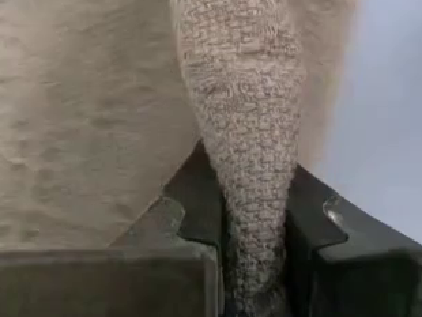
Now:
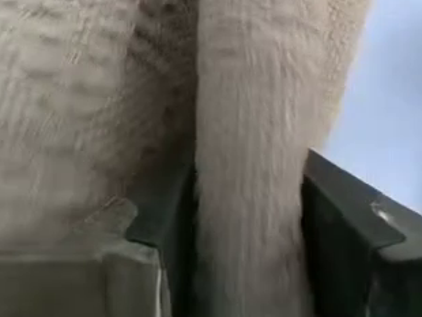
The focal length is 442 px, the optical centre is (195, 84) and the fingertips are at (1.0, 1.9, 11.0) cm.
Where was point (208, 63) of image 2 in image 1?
[195, 99]
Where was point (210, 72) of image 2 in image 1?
[199, 108]
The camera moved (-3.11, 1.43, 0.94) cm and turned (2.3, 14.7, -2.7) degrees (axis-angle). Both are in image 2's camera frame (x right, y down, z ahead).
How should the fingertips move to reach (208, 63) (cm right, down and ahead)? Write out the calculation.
In image 1: (195, 99)
Lens distortion: small
With the camera's turn undone = (195, 99) rotated by (-2.3, -14.7, 2.7) degrees = (78, 115)
Shift in x = 78 - 208 = -130 px
Pixels from centre = 78 - 195 = -117 px
Depth = (focal length × move right - pixels from centre × move ahead) / shift = (442 × (-3.11) - (-117) × 0.94) / (-130) = (-1374.62 - (-109.98)) / (-130) = -1264.64 / (-130) = 9.7 cm
Right of the camera = (x - centre x) × depth / focal length = (208 - 195) × 9.7 / 442 = 0.3 cm
Down from the camera = (y - centre y) × depth / focal length = (63 - 84) × 9.7 / 442 = -0.5 cm
Offset = (right, down, depth) - fingertips = (0.3, -0.5, 9.7) - (1.0, 1.9, 11.0) = (-0.7, -2.4, -1.3) cm
If I closed now, would that point be between the fingertips? no
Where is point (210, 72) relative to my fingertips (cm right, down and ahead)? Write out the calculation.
In image 1: (199, 108)
Lens distortion: small
With the camera's turn undone = (199, 108) rotated by (-2.3, -14.7, 2.7) degrees = (82, 124)
Shift in x = 82 - 210 = -128 px
Pixels from centre = 82 - 195 = -113 px
Depth = (focal length × move right - pixels from centre × move ahead) / shift = (442 × (-3.11) - (-113) × 0.94) / (-128) = (-1374.62 - (-106.22)) / (-128) = -1268.4 / (-128) = 9.9 cm
Right of the camera = (x - centre x) × depth / focal length = (210 - 195) × 9.9 / 442 = 0.3 cm
Down from the camera = (y - centre y) × depth / focal length = (72 - 84) × 9.9 / 442 = -0.3 cm
Offset = (right, down, depth) - fingertips = (0.3, -0.3, 9.9) - (1.0, 1.9, 11.0) = (-0.7, -2.2, -1.1) cm
If I closed now, would that point be between the fingertips? no
